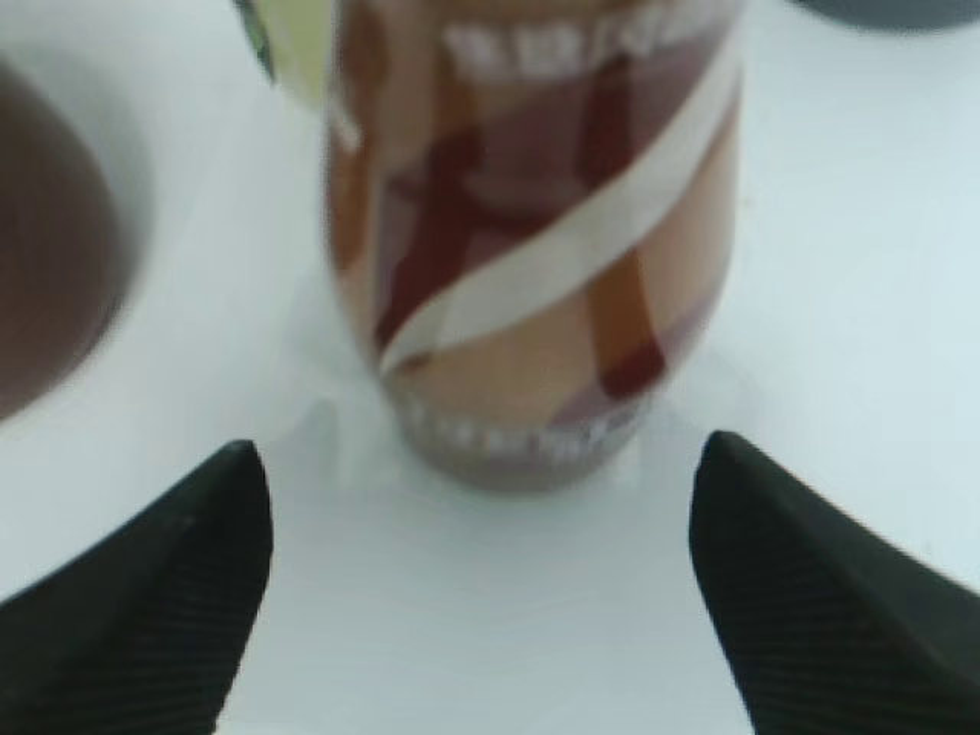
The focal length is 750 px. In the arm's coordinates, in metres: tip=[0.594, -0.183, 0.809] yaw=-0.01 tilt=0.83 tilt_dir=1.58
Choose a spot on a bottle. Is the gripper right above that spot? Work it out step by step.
Bottle: at (532, 156)
Where the gripper would land: (486, 497)
Gap right in the picture ≈ 0.004 m
Gap up in the picture ≈ 0.012 m
Picture right, in the arm's axes = (cos(yaw), sin(yaw)) = (cos(-0.01), sin(-0.01)) = (1.000, -0.010)
Picture up, in the arm's axes = (-sin(yaw), cos(yaw)) = (0.010, 1.000)
Move = gap right * picture right + gap up * picture up = 0.004 * (1.000, -0.010) + 0.012 * (0.010, 1.000) = (0.004, 0.012) m
Goal = tip + move = (0.594, -0.183) + (0.004, 0.012) = (0.598, -0.171) m
Distance to move = sqrt(0.004^2 + 0.012^2) = 0.013 m
Lined up (within 0.02 m)? 0.013 < 0.02, so yes
